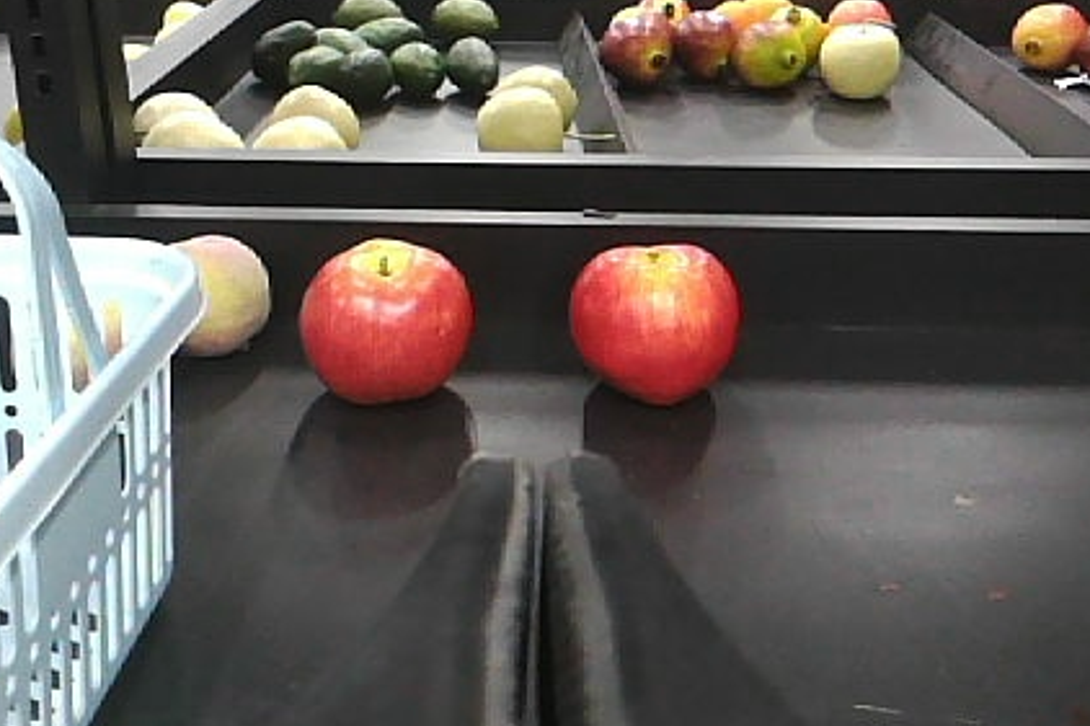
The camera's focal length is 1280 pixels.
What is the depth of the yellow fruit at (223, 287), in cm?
79.4
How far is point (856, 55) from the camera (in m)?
1.31
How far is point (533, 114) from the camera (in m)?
1.05
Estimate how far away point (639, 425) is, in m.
0.71
